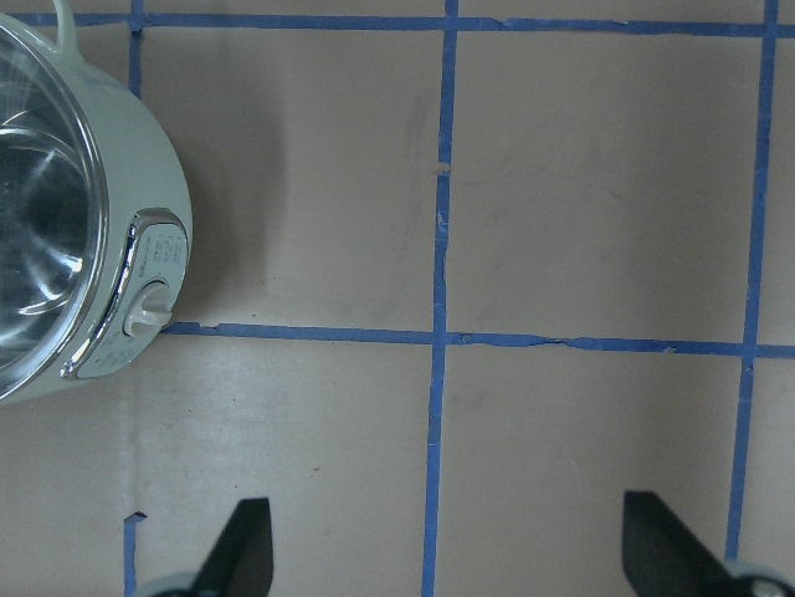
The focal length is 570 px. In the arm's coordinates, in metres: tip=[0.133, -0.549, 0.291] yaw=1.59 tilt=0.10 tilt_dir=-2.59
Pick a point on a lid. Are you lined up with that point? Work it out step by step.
Lid: pixel (51, 174)
Where the gripper would land: (436, 370)
Error right in the picture ≈ -0.272 m
Error up in the picture ≈ 0.149 m
Picture right, in the arm's axes = (cos(yaw), sin(yaw)) = (cos(1.59), sin(1.59)) = (-0.019, 1.000)
Picture up, in the arm's axes = (-sin(yaw), cos(yaw)) = (-1.000, -0.019)
Move = error right · picture right + error up · picture up = -0.272 · (-0.019, 1.000) + 0.149 · (-1.000, -0.019) = (-0.144, -0.275) m
New position = tip + move = (0.133, -0.549) + (-0.144, -0.275) = (-0.011, -0.824) m
Length of the move = √((-0.144)² + (-0.275)²) = 0.310 m
Lined up (within 0.02 m)? 0.310 ≥ 0.02, so no
